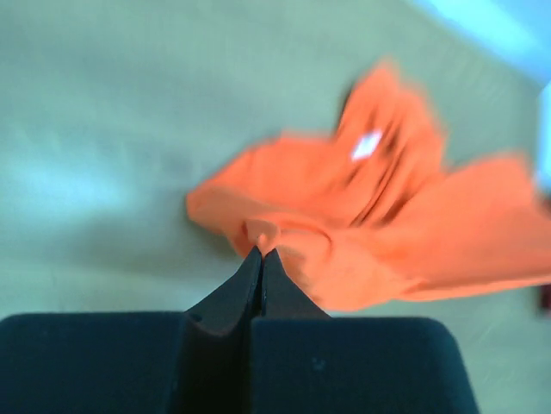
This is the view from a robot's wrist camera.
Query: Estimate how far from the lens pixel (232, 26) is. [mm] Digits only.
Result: 326
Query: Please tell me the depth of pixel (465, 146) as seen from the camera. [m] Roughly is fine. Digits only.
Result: 0.50
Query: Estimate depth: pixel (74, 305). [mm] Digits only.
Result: 259
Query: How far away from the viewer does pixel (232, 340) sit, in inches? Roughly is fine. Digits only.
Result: 2
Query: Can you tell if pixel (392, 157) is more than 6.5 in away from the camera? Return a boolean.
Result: true
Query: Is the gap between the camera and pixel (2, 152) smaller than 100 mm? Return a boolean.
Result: false
